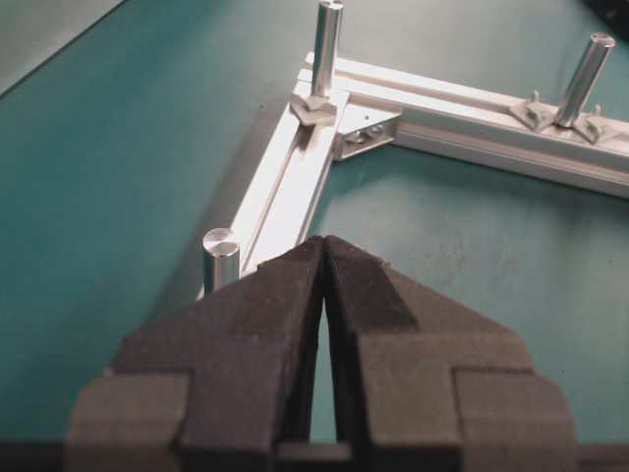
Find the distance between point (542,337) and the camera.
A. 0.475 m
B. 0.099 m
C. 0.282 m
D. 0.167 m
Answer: C
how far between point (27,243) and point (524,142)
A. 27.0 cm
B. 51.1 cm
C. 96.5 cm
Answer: A
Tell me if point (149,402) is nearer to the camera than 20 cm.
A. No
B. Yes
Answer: B
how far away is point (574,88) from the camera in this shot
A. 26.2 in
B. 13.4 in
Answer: B
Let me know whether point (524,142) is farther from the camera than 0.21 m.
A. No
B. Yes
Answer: B
